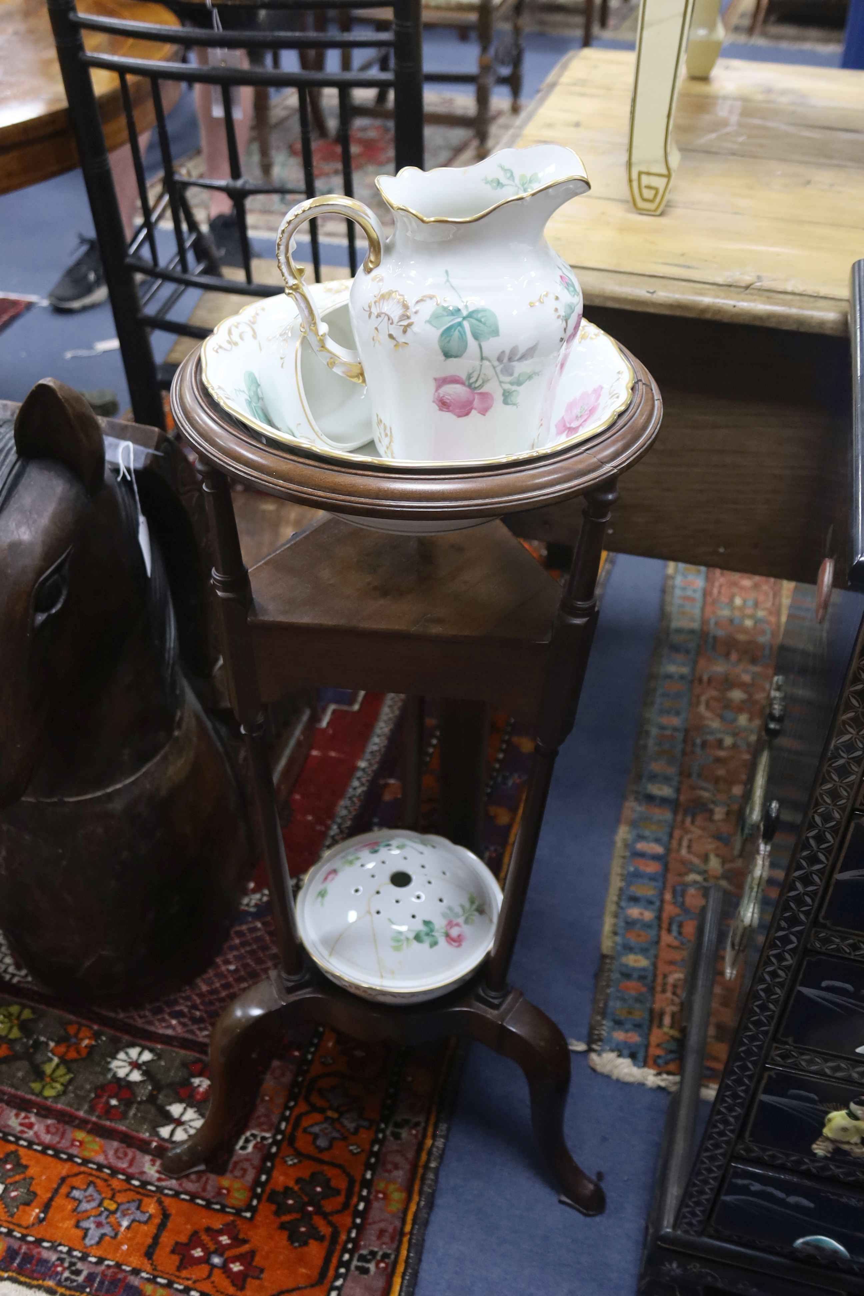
Prompt: farther from camera: the perforated soap dish lid at [398, 914] or the floral decorated bowl at [341, 407]?
Response: The perforated soap dish lid

Prompt: farther from camera: the white ceramic pitcher at [455, 305] or the point at [13, 664]?
Response: The point at [13, 664]

Prompt: farther from camera: the mahogany washstand at [415, 671] or the point at [671, 898]?
Response: The point at [671, 898]

